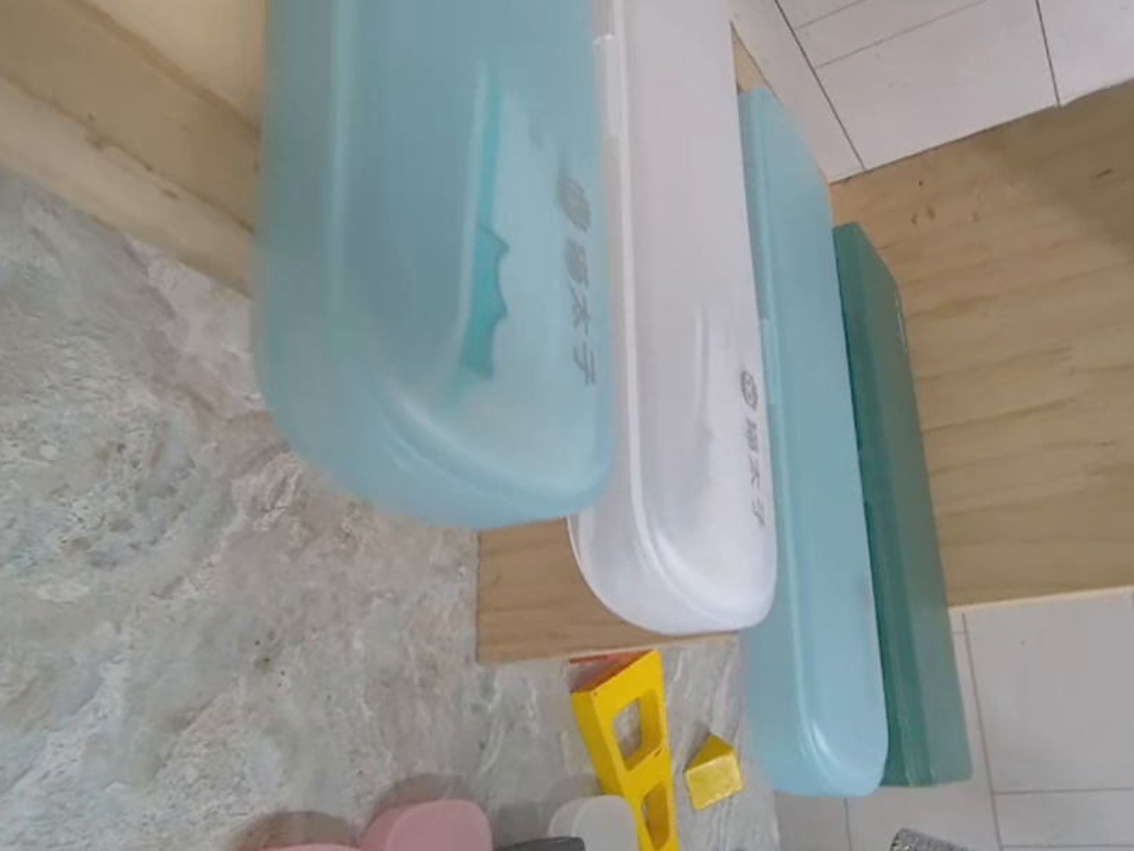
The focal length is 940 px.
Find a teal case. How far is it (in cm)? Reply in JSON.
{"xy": [811, 654], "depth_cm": 24.8}
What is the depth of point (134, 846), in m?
0.312
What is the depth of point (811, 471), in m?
0.280
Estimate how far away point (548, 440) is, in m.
0.151
